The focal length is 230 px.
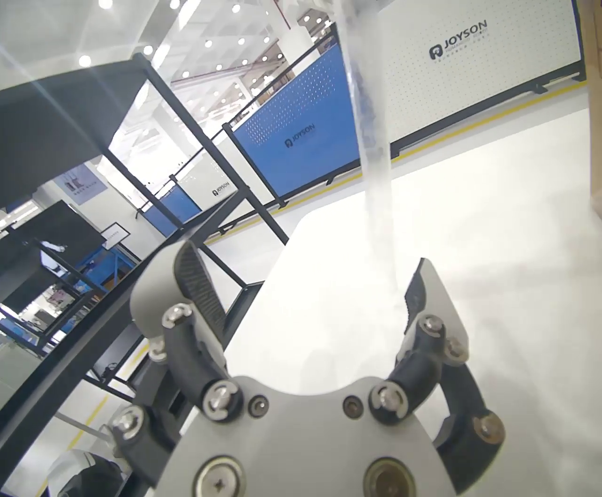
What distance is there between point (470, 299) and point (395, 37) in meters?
2.16

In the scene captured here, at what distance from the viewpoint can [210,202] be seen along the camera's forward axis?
10.782 ft

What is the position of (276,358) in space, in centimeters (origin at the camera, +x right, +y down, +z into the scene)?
(-3.1, 11.7, 23.5)

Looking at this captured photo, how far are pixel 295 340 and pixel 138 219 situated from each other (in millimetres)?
4575

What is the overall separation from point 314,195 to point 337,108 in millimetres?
854

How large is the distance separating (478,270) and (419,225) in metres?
0.09

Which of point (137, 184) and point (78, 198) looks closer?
point (137, 184)

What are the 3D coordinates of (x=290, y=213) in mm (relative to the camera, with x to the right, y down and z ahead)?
(-172, -372, 2455)

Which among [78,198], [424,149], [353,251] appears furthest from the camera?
[78,198]

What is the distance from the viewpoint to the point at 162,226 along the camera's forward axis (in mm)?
3864

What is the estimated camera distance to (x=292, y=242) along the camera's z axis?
430 mm

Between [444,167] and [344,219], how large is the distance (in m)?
0.16

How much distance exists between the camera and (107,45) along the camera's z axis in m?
3.79

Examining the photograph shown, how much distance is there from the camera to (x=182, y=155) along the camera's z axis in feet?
12.01

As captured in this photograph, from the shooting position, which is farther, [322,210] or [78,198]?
[78,198]

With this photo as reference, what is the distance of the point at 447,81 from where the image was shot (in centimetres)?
161.1

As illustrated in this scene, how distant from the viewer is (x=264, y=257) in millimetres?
1966

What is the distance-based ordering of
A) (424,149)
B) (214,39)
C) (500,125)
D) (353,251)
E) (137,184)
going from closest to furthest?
(353,251) < (137,184) < (500,125) < (424,149) < (214,39)

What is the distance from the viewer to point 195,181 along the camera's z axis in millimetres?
3131

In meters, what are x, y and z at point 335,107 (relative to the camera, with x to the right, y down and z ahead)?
(0.252, -1.255, 1.971)

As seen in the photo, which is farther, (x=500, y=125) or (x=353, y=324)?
(x=500, y=125)

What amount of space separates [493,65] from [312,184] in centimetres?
177.5

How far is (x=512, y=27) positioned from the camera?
4.106ft
